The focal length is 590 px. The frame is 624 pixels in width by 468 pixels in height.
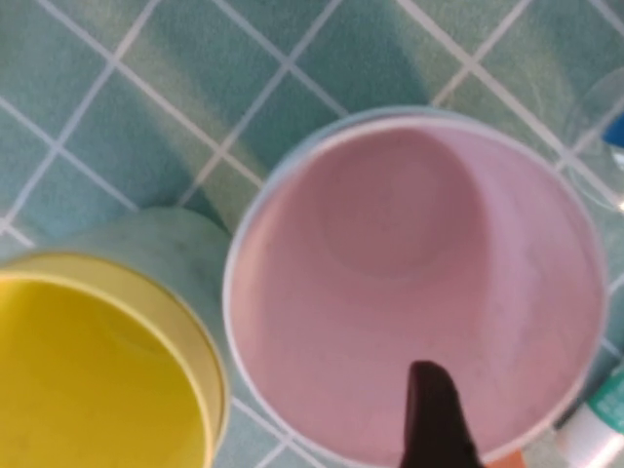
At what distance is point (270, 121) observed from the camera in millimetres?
210

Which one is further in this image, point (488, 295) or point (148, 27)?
point (148, 27)

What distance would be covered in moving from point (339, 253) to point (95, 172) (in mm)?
97

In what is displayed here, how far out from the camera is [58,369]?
0.191m

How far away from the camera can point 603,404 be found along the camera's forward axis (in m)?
0.226

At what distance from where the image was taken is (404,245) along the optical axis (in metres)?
0.210

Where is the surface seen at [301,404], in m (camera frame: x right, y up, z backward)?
(-0.001, -0.040, -0.145)

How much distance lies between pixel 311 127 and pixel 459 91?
0.052 meters

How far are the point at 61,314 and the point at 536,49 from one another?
0.591ft

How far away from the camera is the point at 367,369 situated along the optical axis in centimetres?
16.6

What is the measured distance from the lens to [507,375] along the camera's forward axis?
15.0cm

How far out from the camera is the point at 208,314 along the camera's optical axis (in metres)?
0.152

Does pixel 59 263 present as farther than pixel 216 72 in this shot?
No

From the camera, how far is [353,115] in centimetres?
20.4

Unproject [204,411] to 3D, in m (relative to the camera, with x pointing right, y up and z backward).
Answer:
(-0.022, -0.038, -0.132)

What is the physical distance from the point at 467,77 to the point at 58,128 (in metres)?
0.147

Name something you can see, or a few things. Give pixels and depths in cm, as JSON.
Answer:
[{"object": "green cup", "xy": [167, 245], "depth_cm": 17.1}, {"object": "pink cup", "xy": [390, 293], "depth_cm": 20.1}, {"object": "yellow cup", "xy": [89, 381], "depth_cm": 19.7}]

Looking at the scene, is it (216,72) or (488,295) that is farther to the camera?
(216,72)
